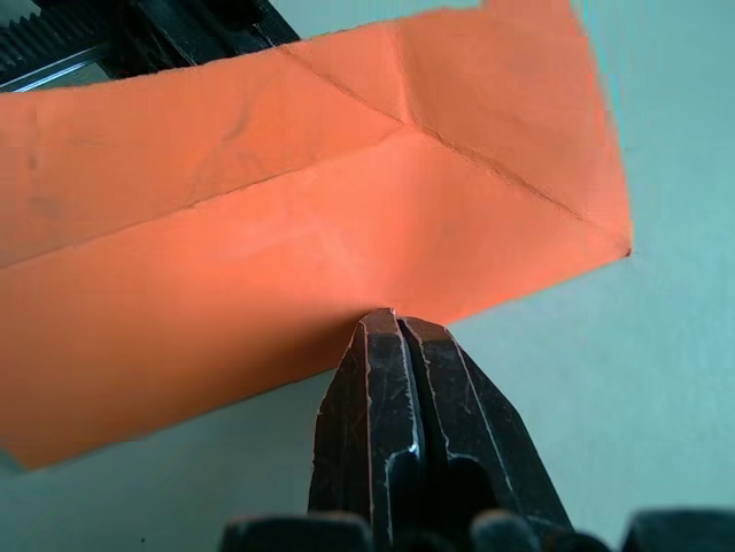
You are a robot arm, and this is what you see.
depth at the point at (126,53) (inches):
4
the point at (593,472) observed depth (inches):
4
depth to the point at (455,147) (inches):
4
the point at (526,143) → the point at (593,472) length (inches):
3
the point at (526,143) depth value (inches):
4
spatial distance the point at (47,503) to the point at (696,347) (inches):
6
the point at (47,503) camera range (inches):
3
